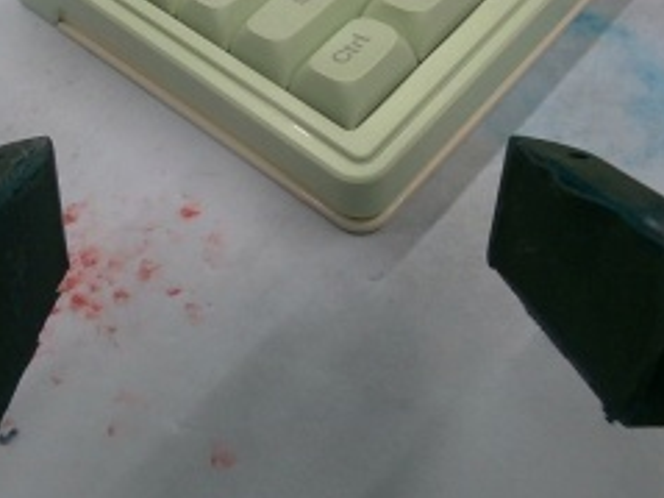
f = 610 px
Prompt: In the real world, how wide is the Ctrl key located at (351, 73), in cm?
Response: Best guess: 2.3 centimeters.

